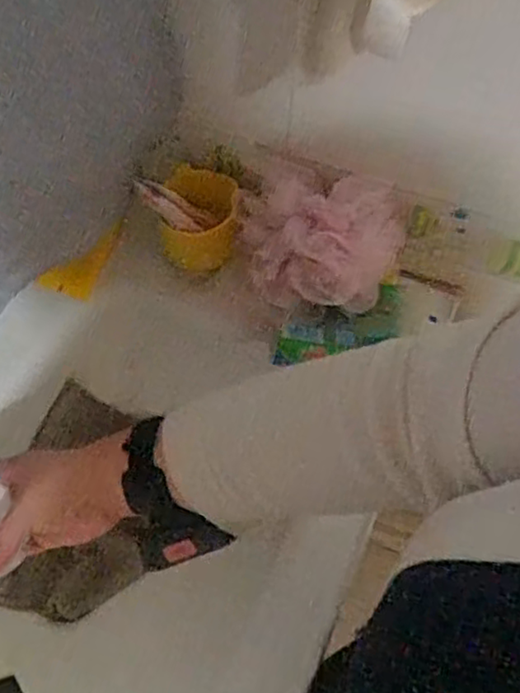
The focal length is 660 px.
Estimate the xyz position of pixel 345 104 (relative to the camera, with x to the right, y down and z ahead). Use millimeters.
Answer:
(65, -187, 506)

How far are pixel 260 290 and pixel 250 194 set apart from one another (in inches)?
3.51

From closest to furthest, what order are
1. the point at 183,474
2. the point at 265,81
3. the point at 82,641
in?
1. the point at 183,474
2. the point at 265,81
3. the point at 82,641

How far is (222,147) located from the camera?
0.637 m

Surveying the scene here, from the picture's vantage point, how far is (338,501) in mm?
412

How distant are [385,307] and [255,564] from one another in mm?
263

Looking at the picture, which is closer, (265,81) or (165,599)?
(265,81)

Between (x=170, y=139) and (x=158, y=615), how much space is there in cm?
46.7

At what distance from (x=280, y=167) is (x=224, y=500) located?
0.321 m

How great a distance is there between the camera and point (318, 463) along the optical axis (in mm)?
409

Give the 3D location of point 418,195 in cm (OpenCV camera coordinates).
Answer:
(13.9, -13.4, 59.0)

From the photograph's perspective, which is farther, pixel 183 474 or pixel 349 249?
pixel 349 249

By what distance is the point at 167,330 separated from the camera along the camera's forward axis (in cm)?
67.7

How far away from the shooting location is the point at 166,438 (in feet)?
1.469

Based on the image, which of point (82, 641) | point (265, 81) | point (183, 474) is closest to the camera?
point (183, 474)

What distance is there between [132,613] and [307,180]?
0.446 m

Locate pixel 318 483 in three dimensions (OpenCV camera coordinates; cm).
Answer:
(3.5, 8.3, 40.9)

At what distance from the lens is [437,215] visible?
605mm

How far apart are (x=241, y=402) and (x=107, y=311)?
0.284 meters

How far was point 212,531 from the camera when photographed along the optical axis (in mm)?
463

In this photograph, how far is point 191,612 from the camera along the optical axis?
25.10 inches

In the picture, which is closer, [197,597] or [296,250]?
[296,250]

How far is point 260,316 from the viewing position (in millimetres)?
621
